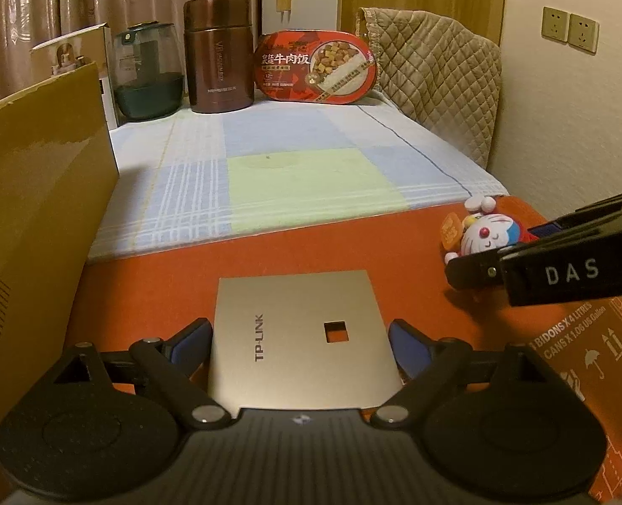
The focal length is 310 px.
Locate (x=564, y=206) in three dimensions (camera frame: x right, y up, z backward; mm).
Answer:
(652, 114, -605)

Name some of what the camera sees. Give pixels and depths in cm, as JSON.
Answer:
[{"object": "brown flask", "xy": [219, 56], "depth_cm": 39.5}, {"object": "checked blanket", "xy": [309, 170], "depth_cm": 30.2}, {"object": "green jar", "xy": [149, 77], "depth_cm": 39.5}, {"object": "tall cardboard wall", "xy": [35, 190], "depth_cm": 12.4}, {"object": "red meal tray", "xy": [318, 68], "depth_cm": 45.8}, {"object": "quilted cushion", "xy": [440, 85], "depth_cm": 59.4}]

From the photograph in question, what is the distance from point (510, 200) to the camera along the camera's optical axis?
0.912 ft

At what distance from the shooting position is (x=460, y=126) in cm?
66.9

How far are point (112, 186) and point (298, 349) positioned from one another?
0.27 meters

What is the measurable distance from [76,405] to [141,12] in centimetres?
137.3

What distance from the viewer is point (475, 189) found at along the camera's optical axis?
0.29 meters

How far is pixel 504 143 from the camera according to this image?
74.0 cm

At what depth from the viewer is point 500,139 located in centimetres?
74.8

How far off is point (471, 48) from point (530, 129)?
0.882 ft

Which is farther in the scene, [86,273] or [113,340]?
[86,273]

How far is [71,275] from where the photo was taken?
6.48 inches

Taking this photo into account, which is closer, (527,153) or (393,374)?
(393,374)

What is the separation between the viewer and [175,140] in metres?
0.36

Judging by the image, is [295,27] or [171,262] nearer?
[171,262]

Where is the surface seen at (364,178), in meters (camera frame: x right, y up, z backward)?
(0.051, 0.071, -0.293)

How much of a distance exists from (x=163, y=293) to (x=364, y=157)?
0.25m

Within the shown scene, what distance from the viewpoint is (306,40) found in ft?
1.44
